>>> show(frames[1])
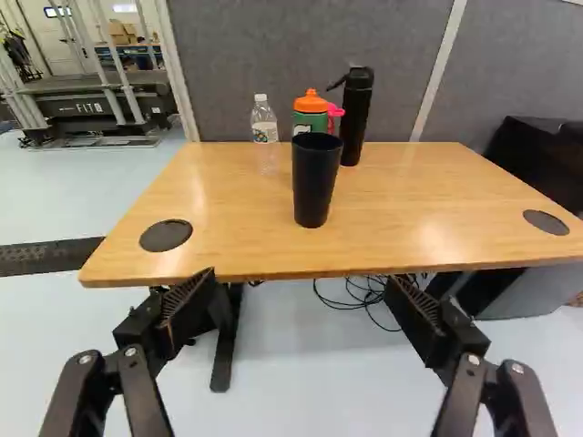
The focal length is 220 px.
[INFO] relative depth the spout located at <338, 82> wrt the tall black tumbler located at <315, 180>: 196 mm
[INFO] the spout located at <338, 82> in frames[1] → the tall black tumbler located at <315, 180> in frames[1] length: 370 mm
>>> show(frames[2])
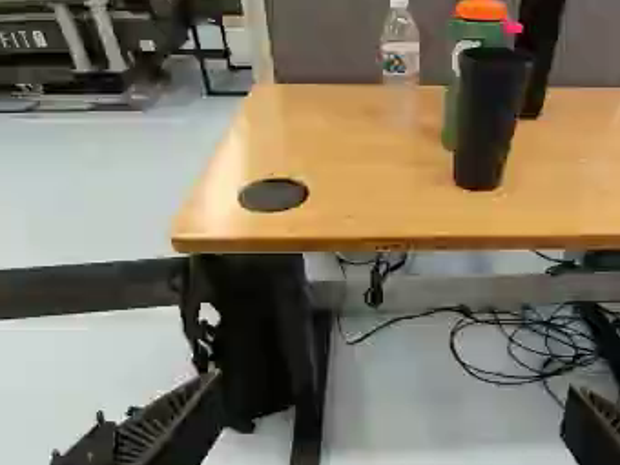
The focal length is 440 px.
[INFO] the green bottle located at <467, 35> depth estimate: 622 mm
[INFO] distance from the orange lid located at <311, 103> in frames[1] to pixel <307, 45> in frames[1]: 403 mm
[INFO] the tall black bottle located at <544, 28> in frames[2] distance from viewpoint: 735 mm
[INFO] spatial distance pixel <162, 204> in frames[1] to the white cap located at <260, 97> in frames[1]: 338 mm
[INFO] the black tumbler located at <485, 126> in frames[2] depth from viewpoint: 548 mm
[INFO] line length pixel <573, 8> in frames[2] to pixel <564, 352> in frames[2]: 898 mm
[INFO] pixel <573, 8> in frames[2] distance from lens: 920 mm
